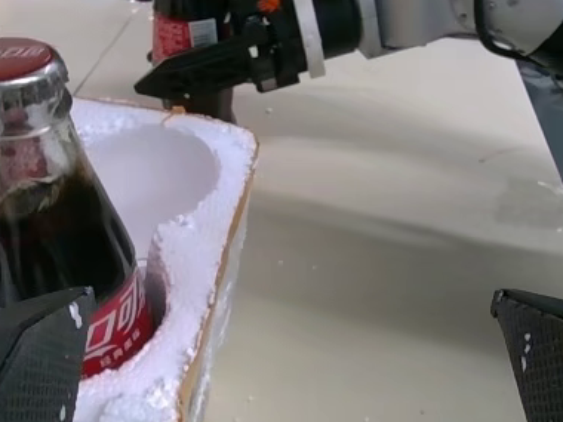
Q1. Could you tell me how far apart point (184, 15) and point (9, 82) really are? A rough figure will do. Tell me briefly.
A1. Close to 9 in.

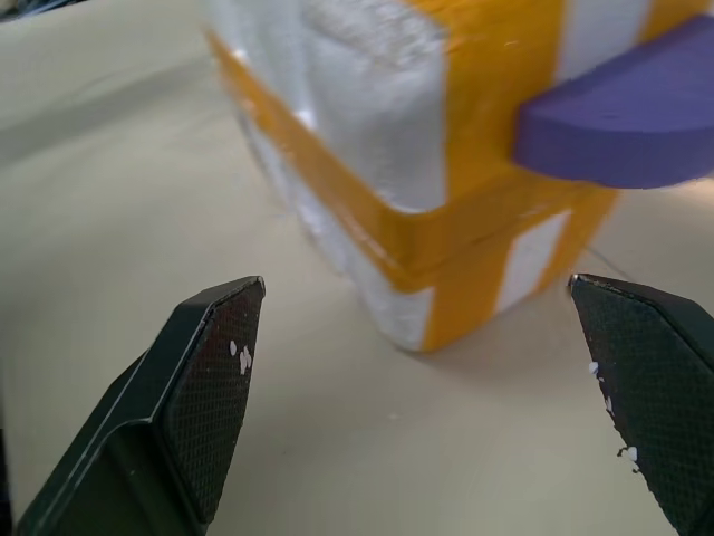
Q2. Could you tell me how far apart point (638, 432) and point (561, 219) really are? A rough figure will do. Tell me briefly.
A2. Close to 6 in.

